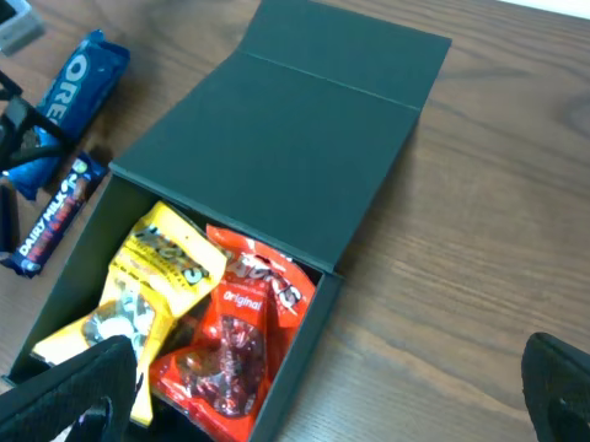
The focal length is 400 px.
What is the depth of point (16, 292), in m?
0.406
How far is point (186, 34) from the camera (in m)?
0.429
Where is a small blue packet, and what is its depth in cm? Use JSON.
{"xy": [87, 79], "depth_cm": 39.9}
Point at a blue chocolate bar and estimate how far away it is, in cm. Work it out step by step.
Pixel: (27, 259)
Opposite edges: (17, 271), (96, 162)
Apparent size = √((96 − 17)² + (271 − 162)²) = 135 px
Actual size ≈ 13.4 cm
Distance = focal length × actual size / apparent size = 400 × 13.4 / 135 = 39.7 cm
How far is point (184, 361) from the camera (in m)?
0.314
